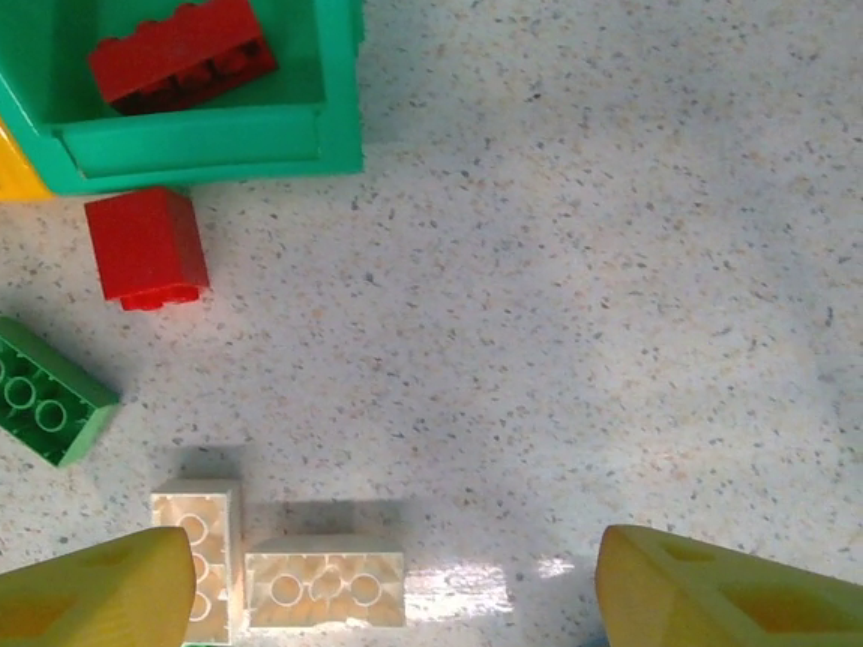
If your gaze crosses the photo side to side and lands on the green brick @ [0, 370] later than the cream oblong brick @ [303, 580], which edge is it heading toward, left or right?
A) right
B) left
B)
Would pushing the cream oblong brick @ [303, 580] away from the red cube @ [144, 231] send it rightward in this image?
A) yes
B) no
A)
In a NumPy image array indexed as img[row, col] with row 0 at the top, is the row index of the cream oblong brick @ [303, 580] larger than that of the green brick @ [0, 370]?
A) yes
B) no
A)
Someone told to hand over the left one of the green brick @ [0, 370] and the red cube @ [144, 231], as seen in this photo, gives the green brick @ [0, 370]. Was that wrong?
A) yes
B) no
B)
